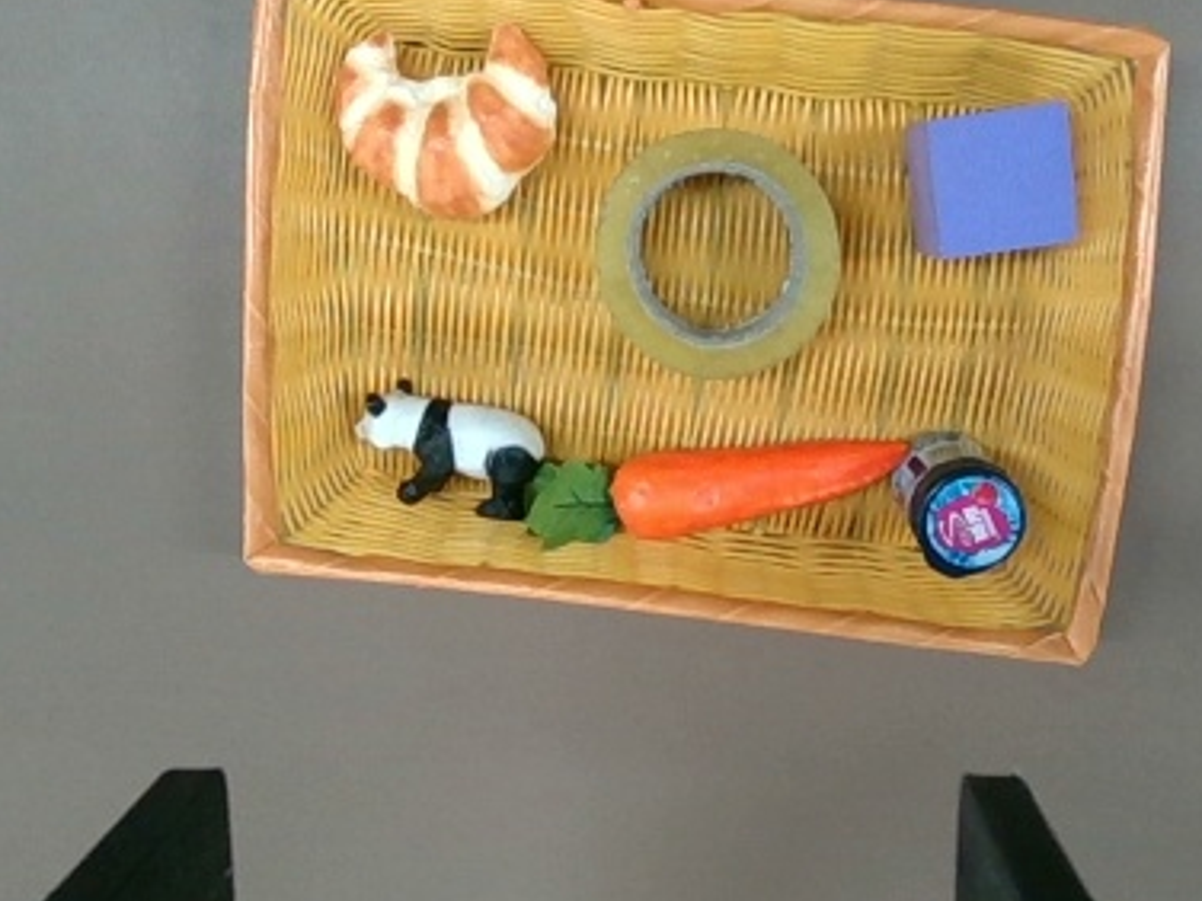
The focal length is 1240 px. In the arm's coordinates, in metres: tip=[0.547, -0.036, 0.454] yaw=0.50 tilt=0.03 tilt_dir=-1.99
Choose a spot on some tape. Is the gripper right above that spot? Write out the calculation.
Tape: at (759, 343)
Where the gripper would land: (676, 408)
Offset right in the picture ≈ 0.040 m
Offset up in the picture ≈ 0.035 m
Picture right, in the arm's axes = (cos(yaw), sin(yaw)) = (cos(0.50), sin(0.50)) = (0.878, 0.479)
Picture up, in the arm's axes = (-sin(yaw), cos(yaw)) = (-0.479, 0.878)
Move = offset right × picture right + offset up × picture up = 0.040 × (0.878, 0.479) + 0.035 × (-0.479, 0.878) = (0.018, 0.050) m
Target = tip + move = (0.547, -0.036) + (0.018, 0.050) = (0.565, 0.014) m
Length of the move = √(0.018² + 0.050²) = 0.053 m
Lined up (within 0.02 m)? 0.053 ≥ 0.02, so no
